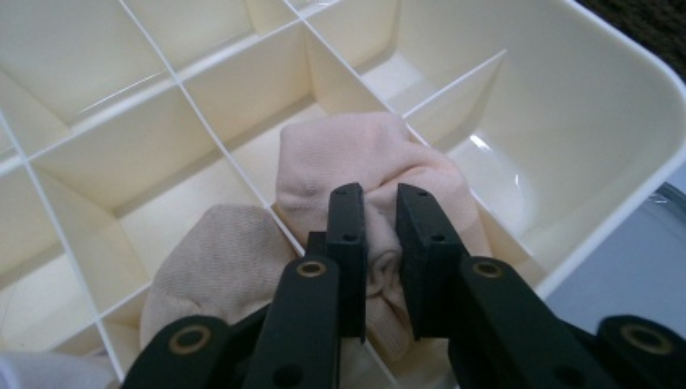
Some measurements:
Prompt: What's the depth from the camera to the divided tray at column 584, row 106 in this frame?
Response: 12.7 cm

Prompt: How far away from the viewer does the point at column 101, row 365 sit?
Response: 9.7 cm

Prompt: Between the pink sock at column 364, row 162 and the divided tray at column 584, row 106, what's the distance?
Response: 9.0 cm

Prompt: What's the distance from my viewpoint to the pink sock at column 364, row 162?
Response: 9.6 cm

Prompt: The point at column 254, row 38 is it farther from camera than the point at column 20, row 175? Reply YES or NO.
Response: YES

